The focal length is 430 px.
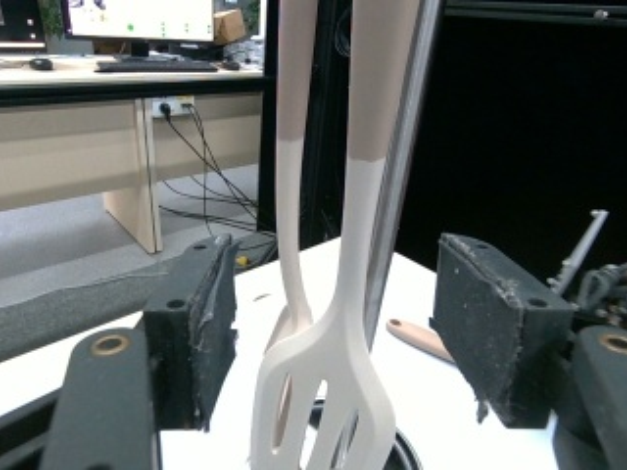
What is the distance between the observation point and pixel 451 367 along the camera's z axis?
1.514 ft

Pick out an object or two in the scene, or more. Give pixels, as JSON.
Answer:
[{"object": "spatula", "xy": [334, 392]}]

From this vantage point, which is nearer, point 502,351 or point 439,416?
point 502,351

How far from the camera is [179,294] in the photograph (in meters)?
0.076

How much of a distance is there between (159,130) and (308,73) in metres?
1.548

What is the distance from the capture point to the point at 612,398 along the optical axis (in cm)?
5.8

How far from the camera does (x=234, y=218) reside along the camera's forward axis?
2.127m

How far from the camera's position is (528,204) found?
116.2cm

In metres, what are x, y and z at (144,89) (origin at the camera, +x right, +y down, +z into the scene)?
(-0.428, -0.368, 1.055)

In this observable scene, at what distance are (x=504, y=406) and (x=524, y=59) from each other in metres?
1.212

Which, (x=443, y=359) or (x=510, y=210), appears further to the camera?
(x=510, y=210)

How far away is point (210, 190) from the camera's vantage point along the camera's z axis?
2.150 m

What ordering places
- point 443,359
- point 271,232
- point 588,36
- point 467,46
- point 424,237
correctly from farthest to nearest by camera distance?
point 271,232 → point 424,237 → point 467,46 → point 588,36 → point 443,359

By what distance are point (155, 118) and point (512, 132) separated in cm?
120.1

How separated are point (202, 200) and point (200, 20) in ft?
2.837

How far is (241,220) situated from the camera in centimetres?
211.4

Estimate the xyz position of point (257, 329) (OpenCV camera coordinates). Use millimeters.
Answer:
(-64, 108, 480)

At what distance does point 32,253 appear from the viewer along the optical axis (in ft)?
5.613
